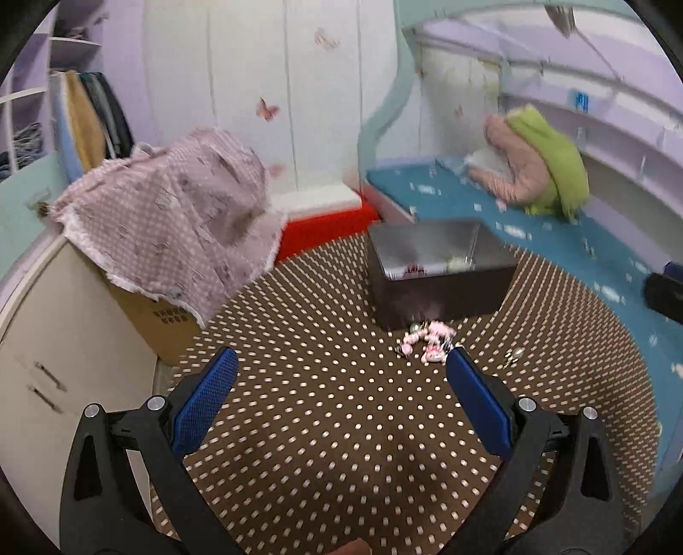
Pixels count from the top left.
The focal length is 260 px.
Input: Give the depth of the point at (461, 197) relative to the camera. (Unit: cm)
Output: 117.5 centimetres
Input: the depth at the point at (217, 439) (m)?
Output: 0.166 metres
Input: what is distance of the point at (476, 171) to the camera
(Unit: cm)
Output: 125.5 centimetres
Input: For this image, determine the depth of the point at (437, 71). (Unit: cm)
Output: 118.5 centimetres
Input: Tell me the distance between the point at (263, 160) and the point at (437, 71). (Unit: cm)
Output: 121.6 centimetres
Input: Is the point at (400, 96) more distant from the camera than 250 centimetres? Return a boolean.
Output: false
